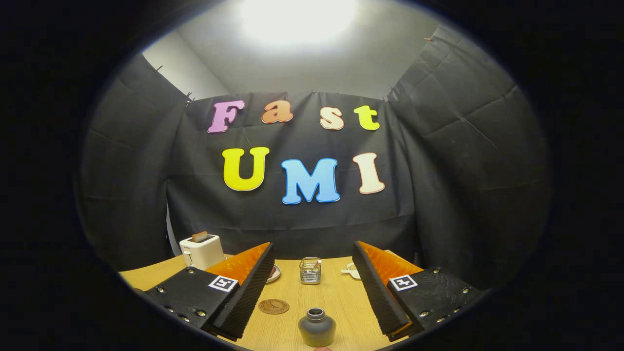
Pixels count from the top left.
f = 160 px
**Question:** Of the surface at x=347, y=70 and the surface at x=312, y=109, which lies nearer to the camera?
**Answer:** surface at x=312, y=109

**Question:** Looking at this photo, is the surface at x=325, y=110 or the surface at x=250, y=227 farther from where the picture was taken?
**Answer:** surface at x=325, y=110

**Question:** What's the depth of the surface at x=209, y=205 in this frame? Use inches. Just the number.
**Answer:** 34.7

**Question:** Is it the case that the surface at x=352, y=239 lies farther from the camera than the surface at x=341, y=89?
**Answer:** no

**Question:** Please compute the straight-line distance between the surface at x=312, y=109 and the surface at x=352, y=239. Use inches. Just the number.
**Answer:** 39.1

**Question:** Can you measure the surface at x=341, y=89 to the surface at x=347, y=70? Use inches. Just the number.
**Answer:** 12.8

